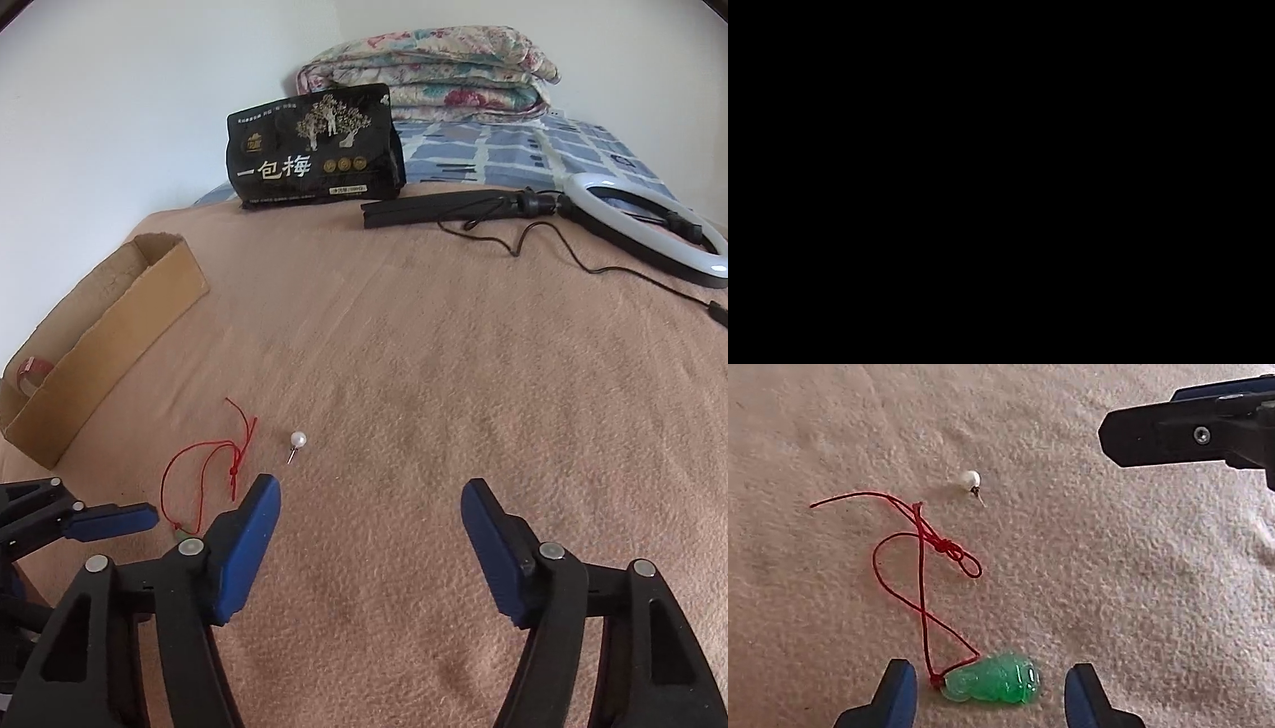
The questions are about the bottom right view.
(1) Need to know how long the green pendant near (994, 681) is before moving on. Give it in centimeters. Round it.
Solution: Approx. 3 cm
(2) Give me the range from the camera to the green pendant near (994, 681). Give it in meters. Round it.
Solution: Approx. 0.14 m
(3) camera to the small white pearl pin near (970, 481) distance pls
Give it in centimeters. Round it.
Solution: Approx. 19 cm
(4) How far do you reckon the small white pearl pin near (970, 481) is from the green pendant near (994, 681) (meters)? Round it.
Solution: Approx. 0.09 m
